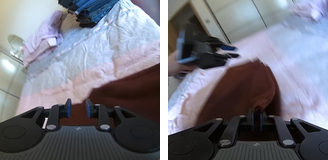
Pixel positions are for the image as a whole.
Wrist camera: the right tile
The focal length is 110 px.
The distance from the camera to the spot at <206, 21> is 212.3 cm.
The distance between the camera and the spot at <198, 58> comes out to 26.4 cm.
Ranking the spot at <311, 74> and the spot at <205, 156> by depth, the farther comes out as the spot at <311, 74>.
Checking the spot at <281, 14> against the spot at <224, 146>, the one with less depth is the spot at <224, 146>.
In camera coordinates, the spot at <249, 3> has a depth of 181.6 cm.
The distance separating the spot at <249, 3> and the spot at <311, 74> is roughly 221.7 cm.
